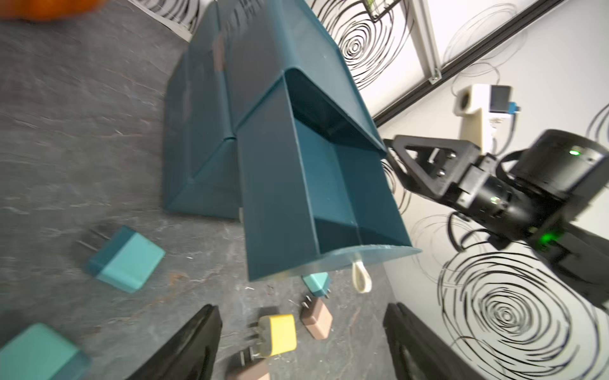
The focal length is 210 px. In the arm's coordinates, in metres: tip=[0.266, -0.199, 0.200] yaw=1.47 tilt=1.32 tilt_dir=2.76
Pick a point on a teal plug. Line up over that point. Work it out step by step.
Teal plug: at (123, 264)
Going straight down, the gripper lands at: (143, 354)
Error right in the image ~ -0.051 m
Error up in the image ~ 0.055 m
Image right, in the arm's axes = (cos(yaw), sin(yaw)) = (cos(1.47), sin(1.47)) = (0.101, 0.995)
Image up, in the arm's axes = (-sin(yaw), cos(yaw)) = (-0.995, 0.101)
Move = error right * image right + error up * image up = -0.051 * (0.101, 0.995) + 0.055 * (-0.995, 0.101) = (-0.060, -0.045) m
Target = tip + move = (0.266, -0.199) + (-0.060, -0.045) = (0.206, -0.244) m
Length of the move = sqrt((-0.060)**2 + (-0.045)**2) = 0.075 m
Already lined up (within 0.02 m)? 0.075 >= 0.02, so no
